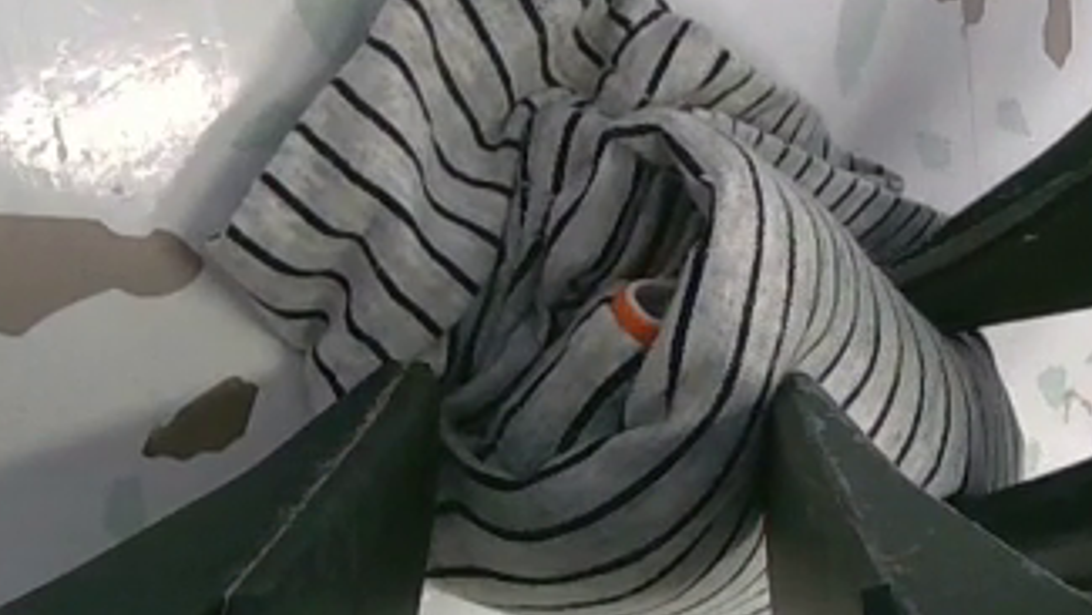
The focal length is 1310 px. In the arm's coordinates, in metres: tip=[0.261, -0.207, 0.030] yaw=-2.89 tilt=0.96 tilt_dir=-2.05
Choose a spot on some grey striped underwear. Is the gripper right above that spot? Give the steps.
Grey striped underwear: at (546, 196)
Where the gripper would land: (594, 398)
Error right in the image ≈ 0.000 m
Error up in the image ≈ 0.022 m
Image right, in the arm's axes = (cos(yaw), sin(yaw)) = (cos(-2.89), sin(-2.89)) = (-0.969, -0.249)
Image up, in the arm's axes = (-sin(yaw), cos(yaw)) = (0.249, -0.969)
Move = error right * image right + error up * image up = 0.000 * (-0.969, -0.249) + 0.022 * (0.249, -0.969) = (0.005, -0.021) m
New position = tip + move = (0.261, -0.207) + (0.005, -0.021) = (0.266, -0.228) m
Distance to move = sqrt(0.005^2 + (-0.021)^2) = 0.022 m
Lined up (within 0.02 m)? 0.022 >= 0.02, so no
